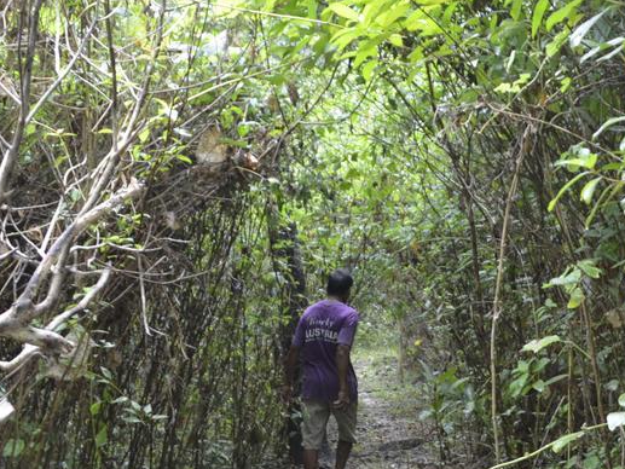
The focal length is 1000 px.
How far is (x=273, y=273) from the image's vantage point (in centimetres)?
795

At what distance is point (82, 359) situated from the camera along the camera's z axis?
4.86 metres

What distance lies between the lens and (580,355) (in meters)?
3.88

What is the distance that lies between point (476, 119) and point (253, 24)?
1.32 metres

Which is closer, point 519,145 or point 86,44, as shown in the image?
point 519,145

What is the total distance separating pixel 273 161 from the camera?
6.69 m

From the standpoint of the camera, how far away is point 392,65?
4.80 metres

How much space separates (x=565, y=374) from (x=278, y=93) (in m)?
2.55

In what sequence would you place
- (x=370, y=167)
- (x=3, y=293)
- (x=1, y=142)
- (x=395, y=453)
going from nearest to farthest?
1. (x=1, y=142)
2. (x=3, y=293)
3. (x=370, y=167)
4. (x=395, y=453)

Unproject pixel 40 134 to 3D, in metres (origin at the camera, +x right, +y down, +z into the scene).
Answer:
(-1.23, -0.45, 4.65)

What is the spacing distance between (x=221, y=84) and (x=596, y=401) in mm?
2290

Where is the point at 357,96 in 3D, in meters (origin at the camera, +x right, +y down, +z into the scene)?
(0.34, -1.03, 7.48)

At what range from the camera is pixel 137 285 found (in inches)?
229

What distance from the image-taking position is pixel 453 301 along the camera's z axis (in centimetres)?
638

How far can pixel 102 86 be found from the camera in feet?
14.6

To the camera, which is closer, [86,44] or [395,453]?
[86,44]

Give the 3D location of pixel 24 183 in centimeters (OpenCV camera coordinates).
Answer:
(-139, -25, 497)

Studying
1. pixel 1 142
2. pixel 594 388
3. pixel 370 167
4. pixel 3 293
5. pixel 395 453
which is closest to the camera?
pixel 1 142

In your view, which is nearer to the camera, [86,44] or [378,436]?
[86,44]

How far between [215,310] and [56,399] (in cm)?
212

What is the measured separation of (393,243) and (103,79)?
3.77 m

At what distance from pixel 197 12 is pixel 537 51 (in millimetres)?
1714

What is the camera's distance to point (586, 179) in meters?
3.60
